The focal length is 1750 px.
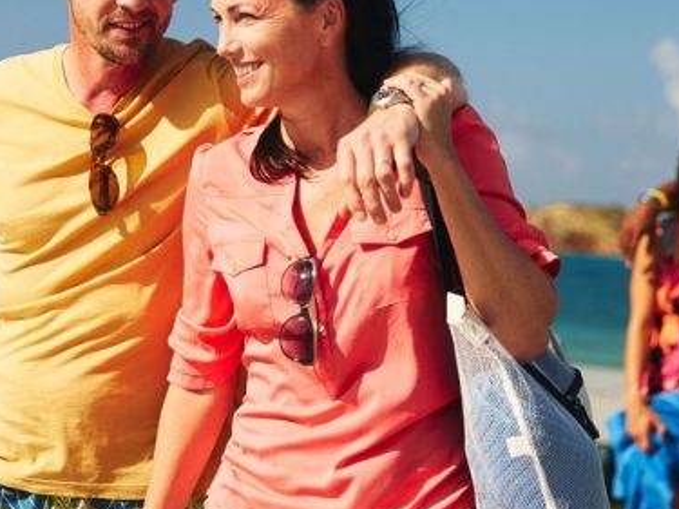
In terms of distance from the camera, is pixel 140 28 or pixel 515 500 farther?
pixel 140 28

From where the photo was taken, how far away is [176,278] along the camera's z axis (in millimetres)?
3320

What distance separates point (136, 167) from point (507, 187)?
862 mm

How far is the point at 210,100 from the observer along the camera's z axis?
3375 mm

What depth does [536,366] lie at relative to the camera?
2.72 m

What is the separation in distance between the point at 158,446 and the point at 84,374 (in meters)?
0.28

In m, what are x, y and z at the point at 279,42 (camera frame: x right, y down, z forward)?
(-0.10, -0.34, 2.80)

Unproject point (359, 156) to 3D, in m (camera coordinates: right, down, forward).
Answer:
(0.03, -0.14, 2.51)

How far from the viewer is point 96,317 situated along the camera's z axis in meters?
3.30

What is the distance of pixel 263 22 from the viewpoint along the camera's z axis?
280 cm

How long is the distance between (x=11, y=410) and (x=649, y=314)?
339 cm

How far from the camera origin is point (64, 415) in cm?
330

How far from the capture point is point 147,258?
3299 mm

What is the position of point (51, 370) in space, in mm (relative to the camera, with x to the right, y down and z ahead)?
(-548, 220, 3316)

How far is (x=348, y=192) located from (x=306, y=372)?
1.28ft

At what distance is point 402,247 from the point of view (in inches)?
108

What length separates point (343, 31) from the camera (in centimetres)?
286

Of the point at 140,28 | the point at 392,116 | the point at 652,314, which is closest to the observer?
the point at 392,116

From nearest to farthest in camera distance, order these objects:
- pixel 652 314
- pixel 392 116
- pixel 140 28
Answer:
pixel 392 116
pixel 140 28
pixel 652 314

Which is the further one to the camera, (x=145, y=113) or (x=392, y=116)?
(x=145, y=113)

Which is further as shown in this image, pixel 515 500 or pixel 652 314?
pixel 652 314

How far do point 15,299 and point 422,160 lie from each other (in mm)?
1135

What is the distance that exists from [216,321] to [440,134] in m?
0.61
